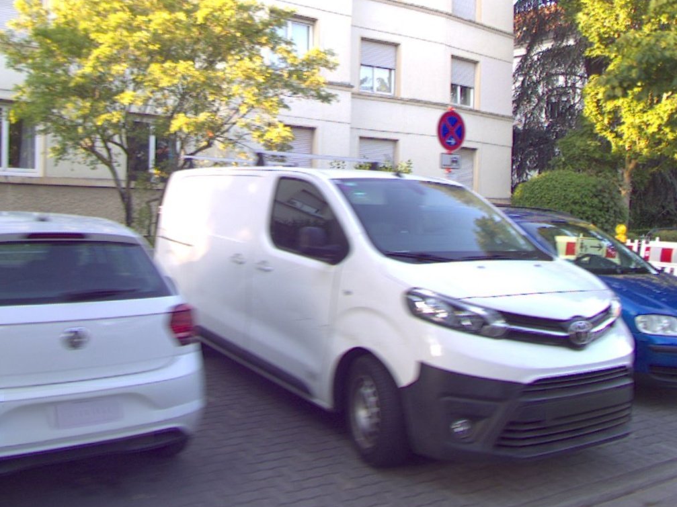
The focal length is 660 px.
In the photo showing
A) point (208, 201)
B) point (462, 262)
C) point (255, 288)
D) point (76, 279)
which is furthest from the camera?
point (208, 201)

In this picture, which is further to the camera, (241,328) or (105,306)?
(241,328)

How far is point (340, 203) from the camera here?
4.60 m

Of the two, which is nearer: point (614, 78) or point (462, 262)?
point (462, 262)

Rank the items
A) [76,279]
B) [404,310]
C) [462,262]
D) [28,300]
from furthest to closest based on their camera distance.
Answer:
[462,262]
[404,310]
[76,279]
[28,300]

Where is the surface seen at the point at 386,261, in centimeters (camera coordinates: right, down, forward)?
(29, 5, 412)

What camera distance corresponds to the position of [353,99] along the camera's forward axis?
808 inches

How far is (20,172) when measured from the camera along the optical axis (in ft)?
47.9

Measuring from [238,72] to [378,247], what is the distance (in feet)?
23.0

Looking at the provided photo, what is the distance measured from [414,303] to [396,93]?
18.3 metres

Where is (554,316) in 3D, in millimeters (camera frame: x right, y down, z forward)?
(1246, 350, 4054)

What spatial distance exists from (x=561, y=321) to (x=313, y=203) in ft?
5.68

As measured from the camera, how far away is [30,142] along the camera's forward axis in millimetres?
15207

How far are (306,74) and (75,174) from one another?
7098mm

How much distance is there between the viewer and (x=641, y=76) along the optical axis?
10.6 metres

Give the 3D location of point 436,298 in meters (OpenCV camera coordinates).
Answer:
(0.55, 0.25, 3.89)

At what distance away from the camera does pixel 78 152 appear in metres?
13.7

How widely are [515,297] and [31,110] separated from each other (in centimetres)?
953

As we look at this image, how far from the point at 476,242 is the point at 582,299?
29.0 inches

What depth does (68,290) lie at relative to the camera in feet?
10.6

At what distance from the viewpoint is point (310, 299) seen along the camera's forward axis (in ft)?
15.0

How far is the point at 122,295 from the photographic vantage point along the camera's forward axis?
11.4ft

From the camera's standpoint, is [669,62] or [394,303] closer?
[394,303]
